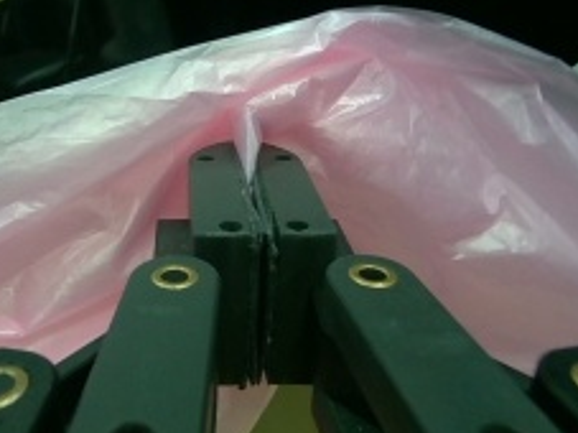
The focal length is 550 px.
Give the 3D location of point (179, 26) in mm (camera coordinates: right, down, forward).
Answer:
(-309, -539, 1514)

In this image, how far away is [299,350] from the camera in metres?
0.088

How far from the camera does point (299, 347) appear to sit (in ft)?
0.287

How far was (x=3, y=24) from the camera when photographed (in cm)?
203.2

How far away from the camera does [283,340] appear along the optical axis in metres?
0.087

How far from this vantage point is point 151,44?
1.515m

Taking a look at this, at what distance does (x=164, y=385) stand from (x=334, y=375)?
0.030 m

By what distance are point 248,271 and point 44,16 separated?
227.2cm

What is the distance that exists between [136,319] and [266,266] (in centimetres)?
2.6

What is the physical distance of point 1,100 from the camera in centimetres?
178.6

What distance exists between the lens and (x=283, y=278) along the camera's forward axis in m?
0.083

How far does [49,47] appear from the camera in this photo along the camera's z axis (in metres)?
2.029

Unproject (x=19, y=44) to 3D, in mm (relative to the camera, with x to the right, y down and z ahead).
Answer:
(-1104, -706, 2089)

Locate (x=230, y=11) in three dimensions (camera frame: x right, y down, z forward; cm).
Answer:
(-15.2, -53.3, 140.4)

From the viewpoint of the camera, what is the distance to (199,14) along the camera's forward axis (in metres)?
1.460
